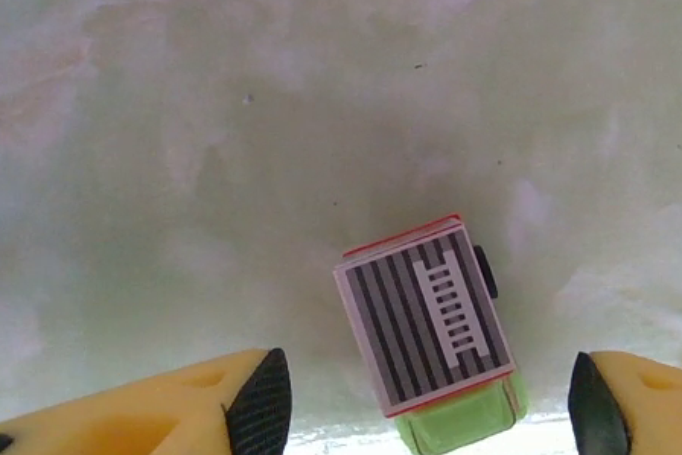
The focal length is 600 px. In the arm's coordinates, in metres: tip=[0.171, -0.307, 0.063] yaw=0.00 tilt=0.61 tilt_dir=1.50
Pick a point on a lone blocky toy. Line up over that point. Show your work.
Lone blocky toy: pixel (430, 332)
Going straight down, the gripper lands at: (428, 326)
Error right in the picture ≈ 0.001 m
Error up in the picture ≈ -0.001 m
Picture right, in the arm's axes = (cos(yaw), sin(yaw)) = (cos(0.00), sin(0.00)) = (1.000, 0.000)
Picture up, in the arm's axes = (-sin(yaw), cos(yaw)) = (0.000, 1.000)
Move = error right · picture right + error up · picture up = 0.001 · (1.000, 0.000) + (-0.001) · (0.000, 1.000) = (0.001, -0.001) m
New position = tip + move = (0.171, -0.307) + (0.001, -0.001) = (0.172, -0.308) m
Distance to move = √(0.001² + (-0.001)²) = 0.001 m
Lined up before moving (within 0.02 m)? 0.001 < 0.02, so yes
